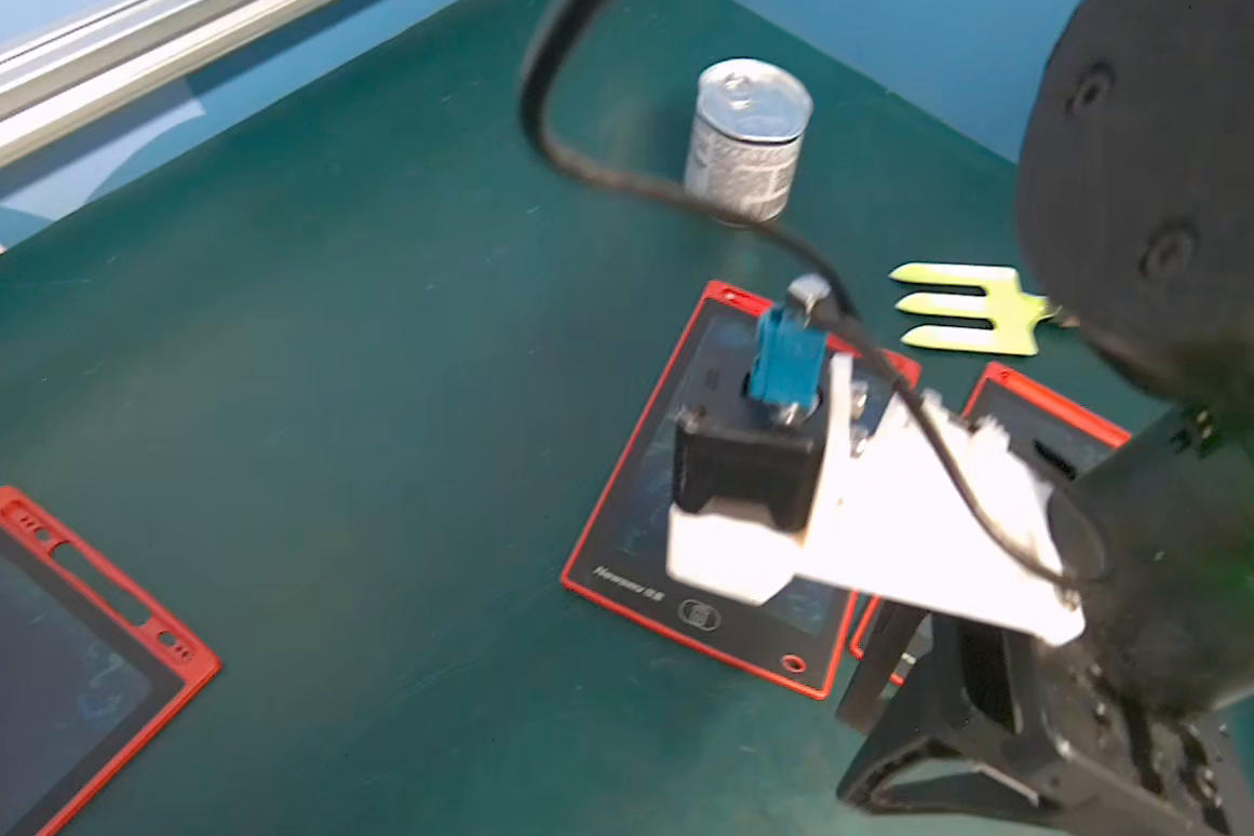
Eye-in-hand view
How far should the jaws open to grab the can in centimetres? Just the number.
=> 6.8
